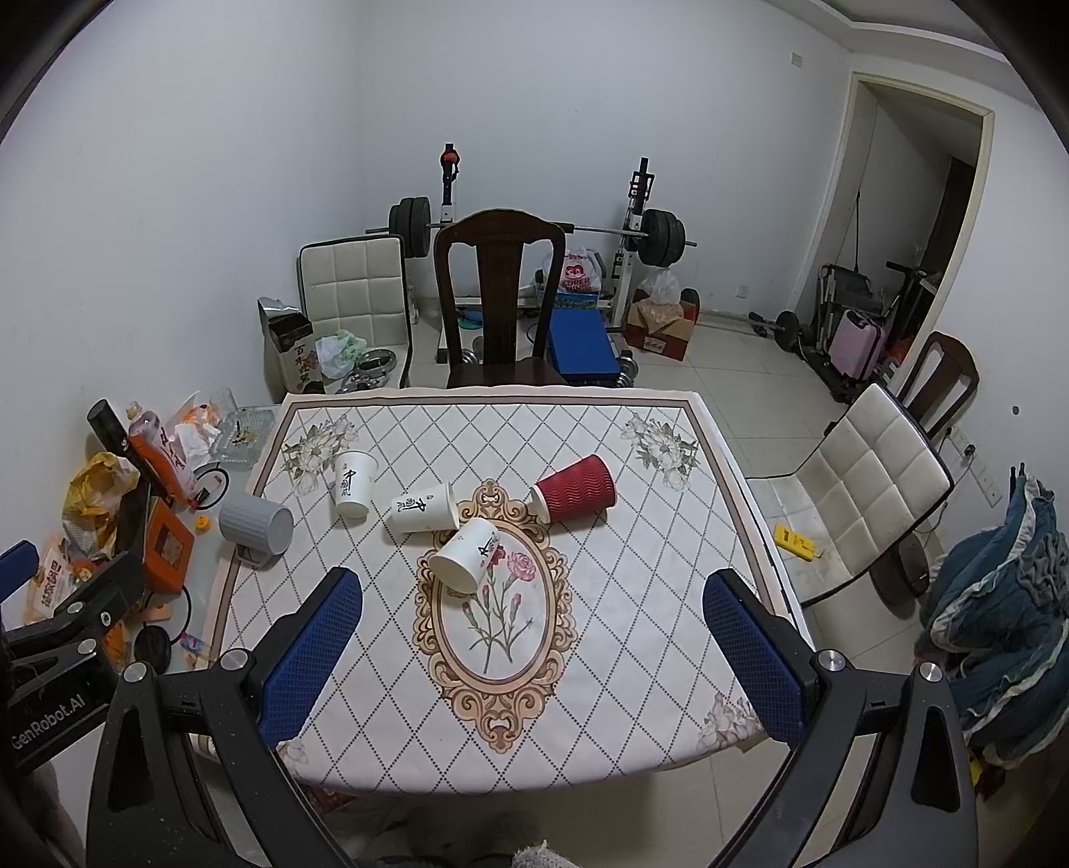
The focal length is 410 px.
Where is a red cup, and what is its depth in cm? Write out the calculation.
Location: (575, 489)
Edges: (558, 470), (581, 519)
Size in the image = √((581 − 558)² + (519 − 470)²) = 54 px
Physical size ≈ 7.9 cm
Distance from the camera = focal length × physical size / size in the image = 410 × 7.9 / 54 = 60.0 cm
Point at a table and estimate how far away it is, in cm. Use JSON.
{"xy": [602, 702], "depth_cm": 44.3}
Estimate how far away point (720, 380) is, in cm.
219.6
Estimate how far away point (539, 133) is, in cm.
169.9
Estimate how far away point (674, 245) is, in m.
1.819
